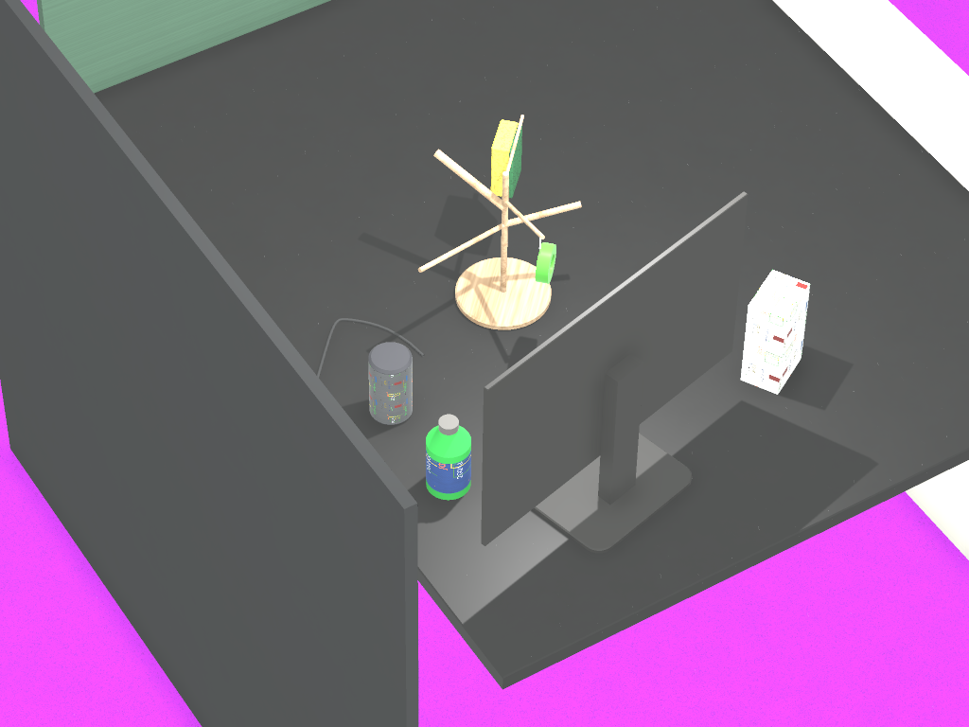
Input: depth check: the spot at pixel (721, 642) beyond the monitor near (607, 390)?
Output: Yes
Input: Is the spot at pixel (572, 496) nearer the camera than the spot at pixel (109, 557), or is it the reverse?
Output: The spot at pixel (572, 496)
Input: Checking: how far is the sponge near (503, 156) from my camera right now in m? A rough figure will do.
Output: 4.9 m
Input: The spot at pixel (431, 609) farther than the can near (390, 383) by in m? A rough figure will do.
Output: 0.8 m
